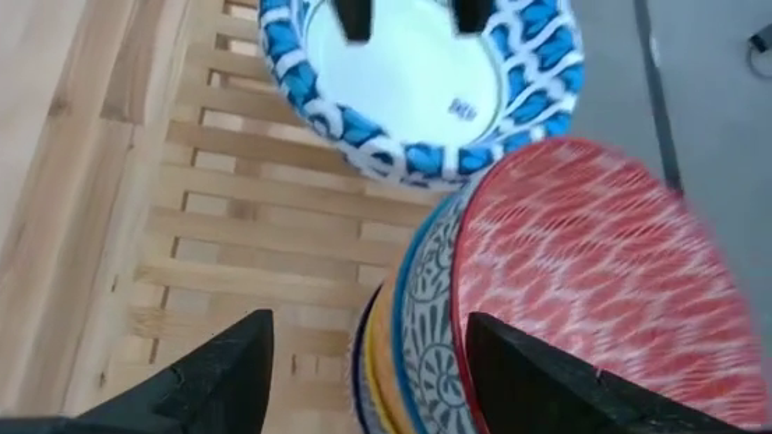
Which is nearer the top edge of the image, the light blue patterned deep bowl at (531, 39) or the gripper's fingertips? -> The light blue patterned deep bowl at (531, 39)
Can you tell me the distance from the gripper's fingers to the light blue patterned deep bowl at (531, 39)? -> Approximately 25.2 cm
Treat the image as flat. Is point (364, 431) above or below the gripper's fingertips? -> Below
